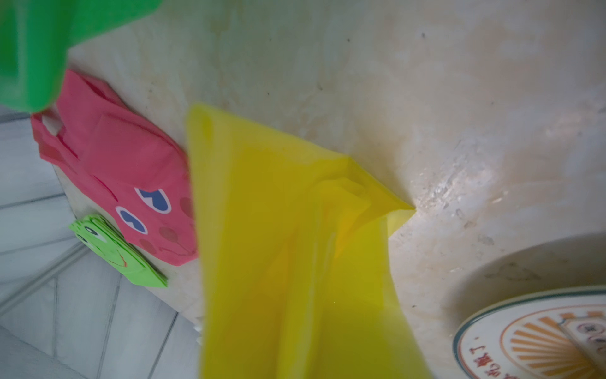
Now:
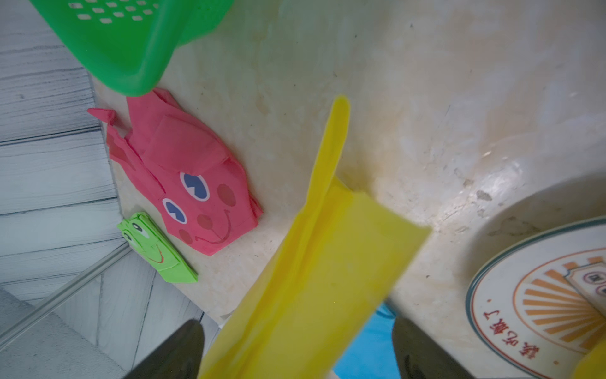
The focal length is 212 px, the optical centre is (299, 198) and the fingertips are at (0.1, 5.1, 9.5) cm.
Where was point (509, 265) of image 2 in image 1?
[503, 314]
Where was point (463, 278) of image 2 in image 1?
[451, 312]
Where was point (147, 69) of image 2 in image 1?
[30, 80]
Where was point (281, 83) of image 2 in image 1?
[251, 89]
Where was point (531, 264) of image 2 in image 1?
[526, 312]
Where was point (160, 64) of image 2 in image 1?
[49, 72]
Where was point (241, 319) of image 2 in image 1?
out of view
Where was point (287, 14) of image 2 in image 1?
[255, 1]
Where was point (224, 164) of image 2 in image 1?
[185, 177]
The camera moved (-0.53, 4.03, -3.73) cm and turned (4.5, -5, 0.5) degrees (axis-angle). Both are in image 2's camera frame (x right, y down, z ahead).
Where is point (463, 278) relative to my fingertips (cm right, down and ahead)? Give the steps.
Same point in image 1: (451, 312)
Lens distortion: small
Corrected for the turn = (451, 312) rotated by (-4.5, 5, -0.5) degrees = (491, 342)
Parallax in y = 342 - 278 = 64 px
Pixels from centre = 342 - 198 = 144 px
Depth = (focal length × move down - pixels from centre × move ahead) / parallax = (212 × 4.03 - 144 × (-3.73)) / 64 = (854.36 - (-537.12)) / 64 = 1391.48 / 64 = 21.7 cm
Right of the camera ≈ 16.9 cm
Down from the camera ≈ 7.6 cm
From the fingertips = (right, down, depth) - fingertips = (16.9, 7.6, 21.7) - (0.1, 5.1, 9.5) = (16.8, 2.5, 12.2) cm
Is that point where the fingertips would close? no
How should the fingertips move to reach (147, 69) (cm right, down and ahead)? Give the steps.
Same point in image 1: (30, 80)
Lens distortion: small
Corrected for the turn = (30, 80) rotated by (-4.5, 5, -0.5) degrees = (81, 113)
Parallax in x = 81 - 147 = -66 px
Pixels from centre = 81 - 299 = -218 px
Depth = (focal length × move right - pixels from centre × move ahead) / parallax = (212 × (-0.53) - (-218) × (-3.73)) / (-66) = (-112.36 - 813.14) / (-66) = -925.5 / (-66) = 14.0 cm
Right of the camera ≈ -10.0 cm
Down from the camera ≈ -7.9 cm
From the fingertips = (right, down, depth) - fingertips = (-10.0, -7.9, 14.0) - (0.1, 5.1, 9.5) = (-10.1, -13.0, 4.5) cm
Is that point where the fingertips would close? no
